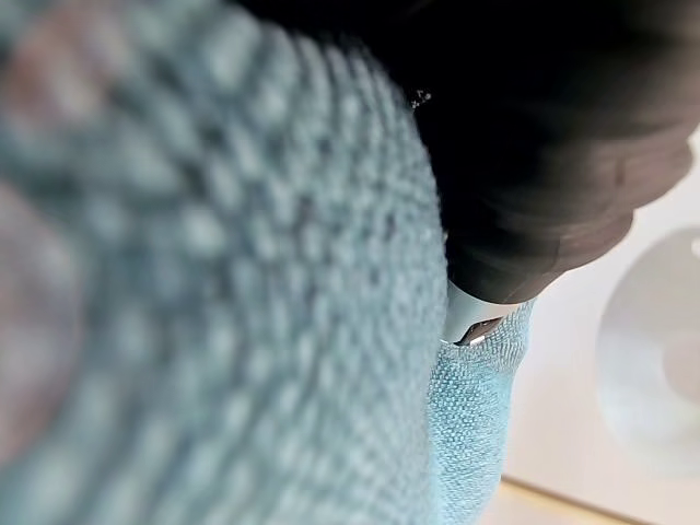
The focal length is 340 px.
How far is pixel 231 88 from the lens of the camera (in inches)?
1.36

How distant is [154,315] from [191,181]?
13 mm

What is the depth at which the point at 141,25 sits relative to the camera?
30mm

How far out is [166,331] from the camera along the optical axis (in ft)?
0.104

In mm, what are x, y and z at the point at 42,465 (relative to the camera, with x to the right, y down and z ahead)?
(-25, 15, 27)

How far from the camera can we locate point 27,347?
0.086ft

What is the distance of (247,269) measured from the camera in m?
0.036

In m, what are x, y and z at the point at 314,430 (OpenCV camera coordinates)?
(-0.005, 0.019, 0.043)

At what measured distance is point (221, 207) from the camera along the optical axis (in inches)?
1.35

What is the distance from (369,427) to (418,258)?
0.029m

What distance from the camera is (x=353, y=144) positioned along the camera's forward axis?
0.046 m

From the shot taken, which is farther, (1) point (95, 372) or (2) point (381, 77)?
(2) point (381, 77)

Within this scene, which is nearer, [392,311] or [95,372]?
[95,372]

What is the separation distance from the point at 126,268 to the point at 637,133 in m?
0.065

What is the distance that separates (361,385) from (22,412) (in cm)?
3.6

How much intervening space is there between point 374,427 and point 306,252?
30 millimetres

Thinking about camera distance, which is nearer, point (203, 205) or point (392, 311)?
point (203, 205)

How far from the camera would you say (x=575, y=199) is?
61 millimetres

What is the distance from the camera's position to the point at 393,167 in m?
0.054

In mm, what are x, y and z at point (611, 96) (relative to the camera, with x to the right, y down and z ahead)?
(33, -24, 44)
